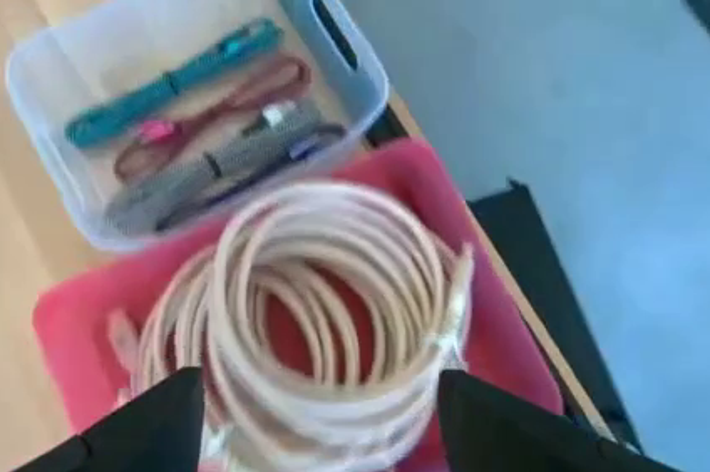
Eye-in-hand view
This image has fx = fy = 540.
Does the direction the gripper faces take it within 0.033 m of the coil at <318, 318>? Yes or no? no
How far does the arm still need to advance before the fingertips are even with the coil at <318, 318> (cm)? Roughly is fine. 19
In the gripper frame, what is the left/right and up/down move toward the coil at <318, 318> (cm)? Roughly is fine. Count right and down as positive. 1, 7
